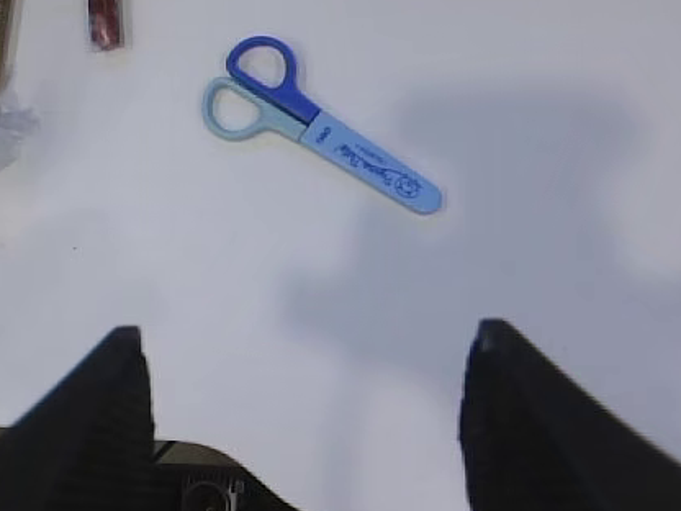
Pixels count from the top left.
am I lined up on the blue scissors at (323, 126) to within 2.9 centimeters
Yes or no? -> No
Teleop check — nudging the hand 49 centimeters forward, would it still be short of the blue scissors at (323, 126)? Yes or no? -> No
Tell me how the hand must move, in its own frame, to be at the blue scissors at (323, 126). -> Right: 1.4 centimeters, down: 5.6 centimeters, forward: 23.8 centimeters
